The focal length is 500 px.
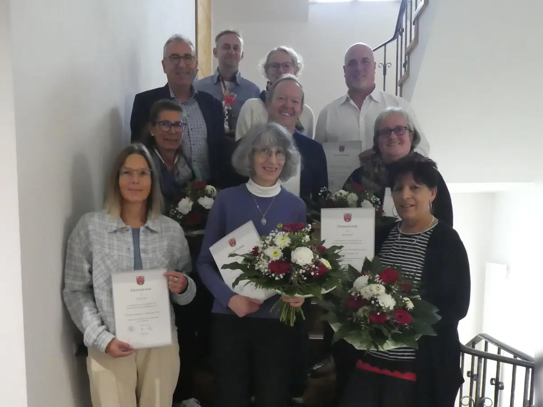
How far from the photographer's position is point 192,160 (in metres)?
3.03

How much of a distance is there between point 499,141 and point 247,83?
1.98 m

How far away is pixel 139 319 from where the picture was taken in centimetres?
204

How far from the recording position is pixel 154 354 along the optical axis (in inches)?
84.4

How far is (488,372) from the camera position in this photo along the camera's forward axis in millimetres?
6052

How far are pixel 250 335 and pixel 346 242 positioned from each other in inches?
22.8

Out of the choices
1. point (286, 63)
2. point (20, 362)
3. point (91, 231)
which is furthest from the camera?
point (286, 63)

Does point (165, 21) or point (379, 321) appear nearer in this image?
point (379, 321)

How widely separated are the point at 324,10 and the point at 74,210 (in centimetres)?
609

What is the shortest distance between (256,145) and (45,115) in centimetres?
90

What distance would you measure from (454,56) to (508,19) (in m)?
0.63

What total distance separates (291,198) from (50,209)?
1045mm

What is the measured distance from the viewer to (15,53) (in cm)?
172

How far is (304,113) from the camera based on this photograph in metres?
3.55

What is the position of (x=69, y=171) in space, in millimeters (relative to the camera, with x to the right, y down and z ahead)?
(-917, -145, 2232)

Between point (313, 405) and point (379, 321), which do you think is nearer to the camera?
point (379, 321)

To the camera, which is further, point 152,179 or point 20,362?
point 152,179

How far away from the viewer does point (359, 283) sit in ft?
6.46

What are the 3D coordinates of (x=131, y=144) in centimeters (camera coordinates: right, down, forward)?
(-65, -27, 229)

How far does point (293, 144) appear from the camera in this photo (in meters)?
2.47

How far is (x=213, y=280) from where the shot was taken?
7.04 feet

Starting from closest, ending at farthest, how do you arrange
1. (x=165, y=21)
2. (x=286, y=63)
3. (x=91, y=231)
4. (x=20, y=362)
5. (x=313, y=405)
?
(x=20, y=362), (x=91, y=231), (x=313, y=405), (x=286, y=63), (x=165, y=21)

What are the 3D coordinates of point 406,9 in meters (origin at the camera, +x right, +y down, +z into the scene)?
(1.52, -2.18, 5.74)
